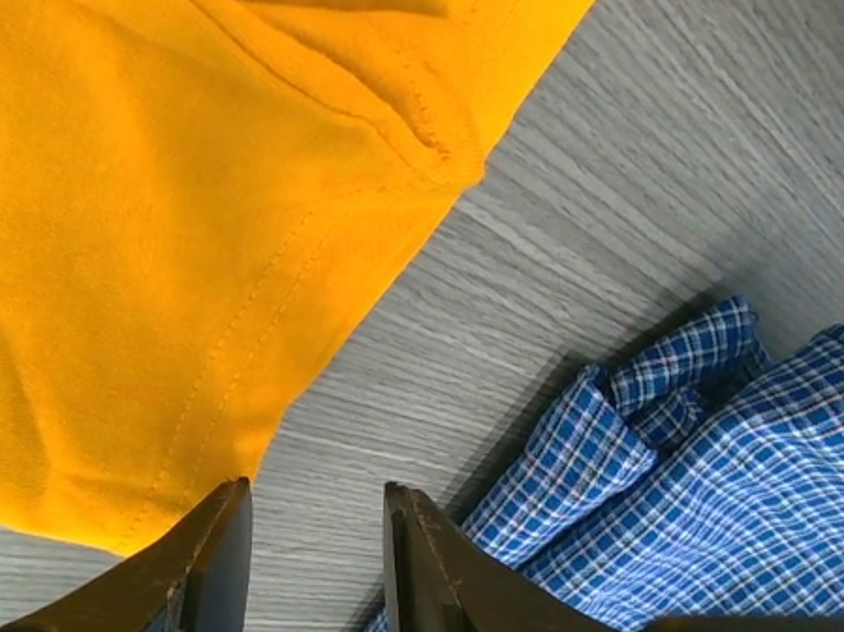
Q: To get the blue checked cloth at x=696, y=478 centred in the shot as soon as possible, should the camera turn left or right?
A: Right
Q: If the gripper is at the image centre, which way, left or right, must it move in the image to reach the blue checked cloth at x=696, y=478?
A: Right
